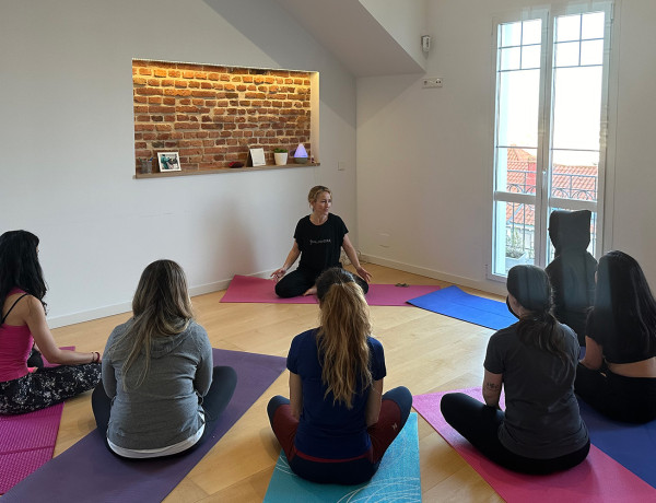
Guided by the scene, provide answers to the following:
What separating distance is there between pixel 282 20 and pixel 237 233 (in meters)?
1.96

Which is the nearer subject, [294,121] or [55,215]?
[55,215]

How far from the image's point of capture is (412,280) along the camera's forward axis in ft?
21.3

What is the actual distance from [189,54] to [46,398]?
3098 millimetres

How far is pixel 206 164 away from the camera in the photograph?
20.2ft

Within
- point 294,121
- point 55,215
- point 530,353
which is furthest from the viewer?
point 294,121

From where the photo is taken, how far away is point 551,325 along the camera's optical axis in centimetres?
276

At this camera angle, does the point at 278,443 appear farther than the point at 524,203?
No

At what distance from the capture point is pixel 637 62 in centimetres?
478

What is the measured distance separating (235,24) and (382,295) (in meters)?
2.63

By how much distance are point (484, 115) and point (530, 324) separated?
3.45 m

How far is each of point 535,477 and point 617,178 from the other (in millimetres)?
2852

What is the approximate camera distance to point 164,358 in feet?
9.55

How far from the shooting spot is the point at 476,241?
20.2ft

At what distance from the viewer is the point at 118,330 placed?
296 centimetres

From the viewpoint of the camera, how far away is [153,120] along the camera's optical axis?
18.8 feet

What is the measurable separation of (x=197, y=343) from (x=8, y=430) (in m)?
1.22

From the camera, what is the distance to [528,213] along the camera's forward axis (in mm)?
5695

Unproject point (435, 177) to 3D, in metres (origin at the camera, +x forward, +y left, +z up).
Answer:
(6.40, -1.00, 0.68)

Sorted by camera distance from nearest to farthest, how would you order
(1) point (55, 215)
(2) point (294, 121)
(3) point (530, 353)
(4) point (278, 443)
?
1. (3) point (530, 353)
2. (4) point (278, 443)
3. (1) point (55, 215)
4. (2) point (294, 121)

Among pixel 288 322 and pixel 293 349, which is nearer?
pixel 293 349

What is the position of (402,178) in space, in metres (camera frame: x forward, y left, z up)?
(6.73, -0.73, 0.71)

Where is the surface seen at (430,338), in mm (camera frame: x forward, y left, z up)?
(4785, -708, -602)
